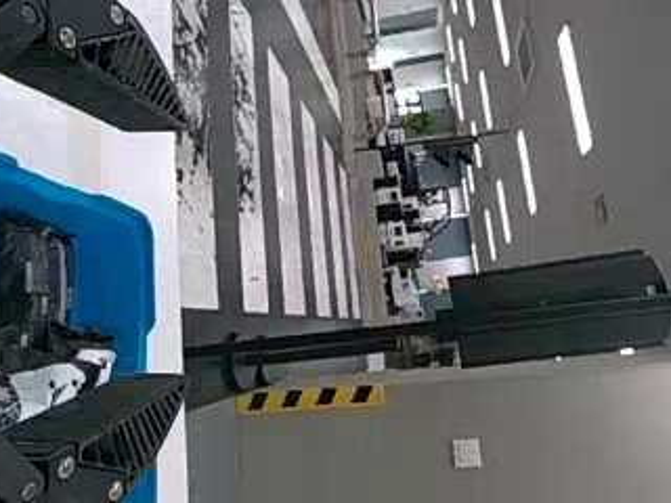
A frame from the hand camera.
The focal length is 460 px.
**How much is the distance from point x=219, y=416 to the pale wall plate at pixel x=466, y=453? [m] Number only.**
1.23

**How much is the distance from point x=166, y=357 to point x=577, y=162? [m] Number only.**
4.98

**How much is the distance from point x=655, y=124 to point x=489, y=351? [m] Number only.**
2.49

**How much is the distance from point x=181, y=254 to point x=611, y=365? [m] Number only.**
2.16

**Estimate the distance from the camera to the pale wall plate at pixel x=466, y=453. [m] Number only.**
2.19

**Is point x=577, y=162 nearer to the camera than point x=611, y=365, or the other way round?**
point x=611, y=365

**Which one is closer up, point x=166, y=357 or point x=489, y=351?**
point x=166, y=357

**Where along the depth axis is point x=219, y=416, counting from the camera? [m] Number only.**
2.27

